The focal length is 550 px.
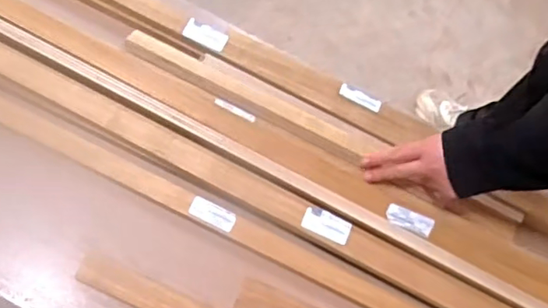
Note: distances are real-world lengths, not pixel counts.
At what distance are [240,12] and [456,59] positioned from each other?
1.824ft

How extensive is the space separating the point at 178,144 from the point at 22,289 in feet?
0.870

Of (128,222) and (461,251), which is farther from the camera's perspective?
(461,251)

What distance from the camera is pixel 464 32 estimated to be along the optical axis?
1528mm

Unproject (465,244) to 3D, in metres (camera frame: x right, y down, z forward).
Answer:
(0.238, 0.118, 0.741)

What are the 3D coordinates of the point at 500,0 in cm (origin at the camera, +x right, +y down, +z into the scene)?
(57.1, -39.0, 157.3)

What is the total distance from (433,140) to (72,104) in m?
0.444

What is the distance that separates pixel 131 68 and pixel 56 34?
111 mm

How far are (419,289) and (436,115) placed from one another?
77.1 cm

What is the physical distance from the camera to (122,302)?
2.098ft

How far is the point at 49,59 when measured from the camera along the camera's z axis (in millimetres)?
687

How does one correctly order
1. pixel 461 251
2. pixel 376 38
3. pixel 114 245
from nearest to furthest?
pixel 114 245
pixel 461 251
pixel 376 38

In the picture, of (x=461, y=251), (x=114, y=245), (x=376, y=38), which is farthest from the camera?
(x=376, y=38)

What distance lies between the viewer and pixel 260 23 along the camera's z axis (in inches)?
57.65

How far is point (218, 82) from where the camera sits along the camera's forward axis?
0.740 meters

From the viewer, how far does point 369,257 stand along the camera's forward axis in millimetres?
701

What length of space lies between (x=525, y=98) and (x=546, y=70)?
0.069m

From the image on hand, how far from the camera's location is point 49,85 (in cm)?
68.1

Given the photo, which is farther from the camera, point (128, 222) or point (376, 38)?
point (376, 38)

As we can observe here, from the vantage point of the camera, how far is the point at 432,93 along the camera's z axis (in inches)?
55.39

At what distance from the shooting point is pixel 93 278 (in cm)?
64.2

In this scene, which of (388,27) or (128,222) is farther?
(388,27)

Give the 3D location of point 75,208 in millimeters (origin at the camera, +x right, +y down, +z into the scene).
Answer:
(-249, 67, 657)
